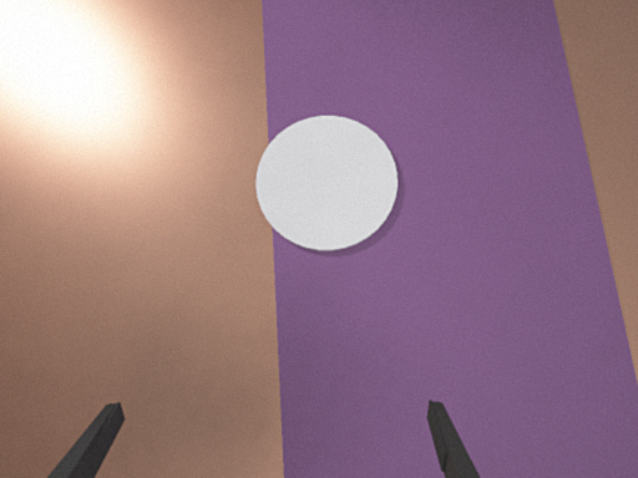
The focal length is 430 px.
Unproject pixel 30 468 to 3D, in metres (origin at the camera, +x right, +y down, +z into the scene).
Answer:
(-0.172, 0.137, 0.255)

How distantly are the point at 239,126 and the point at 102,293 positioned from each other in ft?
0.47

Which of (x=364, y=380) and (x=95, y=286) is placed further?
(x=95, y=286)

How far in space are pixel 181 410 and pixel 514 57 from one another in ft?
1.04

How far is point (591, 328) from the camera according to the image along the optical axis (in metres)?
0.25

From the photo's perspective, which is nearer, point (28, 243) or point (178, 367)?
point (178, 367)

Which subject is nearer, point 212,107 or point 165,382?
point 165,382

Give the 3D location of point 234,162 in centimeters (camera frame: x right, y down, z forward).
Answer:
(-5.7, -5.2, 29.0)

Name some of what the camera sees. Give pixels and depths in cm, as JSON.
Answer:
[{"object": "coaster", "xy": [327, 183], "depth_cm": 27.8}]

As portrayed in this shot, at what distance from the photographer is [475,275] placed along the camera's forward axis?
26.4cm

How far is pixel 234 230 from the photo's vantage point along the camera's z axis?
0.28 meters

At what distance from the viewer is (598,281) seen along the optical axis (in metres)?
0.26

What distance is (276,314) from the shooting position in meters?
0.27

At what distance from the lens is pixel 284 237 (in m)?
0.27

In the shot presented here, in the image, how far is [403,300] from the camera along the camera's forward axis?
0.863ft

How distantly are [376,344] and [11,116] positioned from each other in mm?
301

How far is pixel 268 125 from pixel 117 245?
0.13m

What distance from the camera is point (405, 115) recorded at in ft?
0.95
